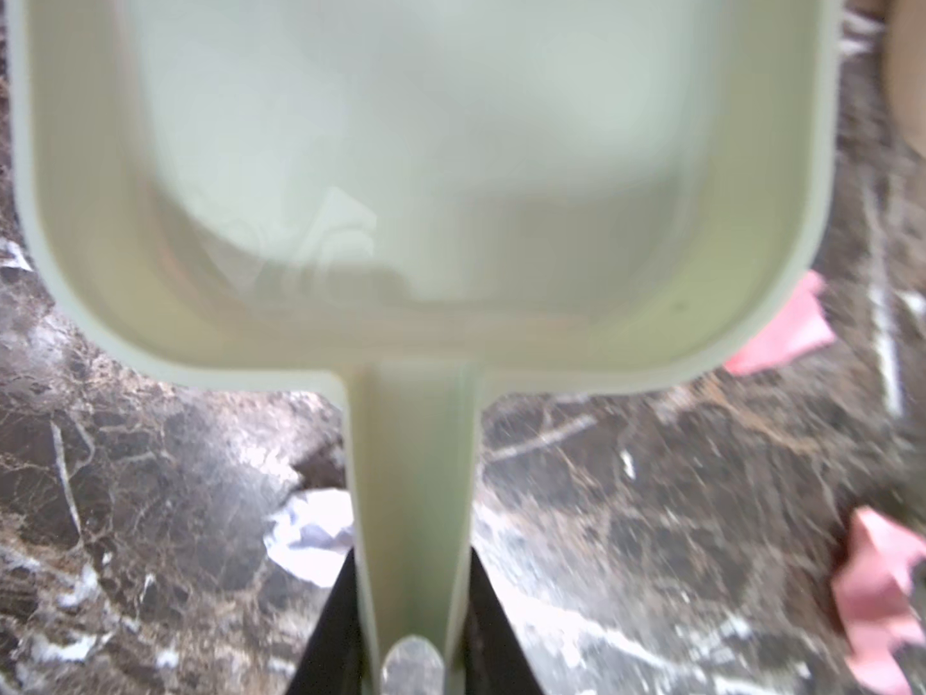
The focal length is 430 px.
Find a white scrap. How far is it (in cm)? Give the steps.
Pixel: (307, 536)
Edges: (289, 574), (334, 488)
Size in pixels = √((334 − 289)² + (574 − 488)²) = 97 px
Actual size ≈ 3.6 cm
Distance from the camera = focal length × actual size ÷ size in pixels = 430 × 3.6 ÷ 97 = 16.0 cm
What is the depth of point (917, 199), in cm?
16.5
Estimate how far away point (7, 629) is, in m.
0.17
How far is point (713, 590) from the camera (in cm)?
17.9
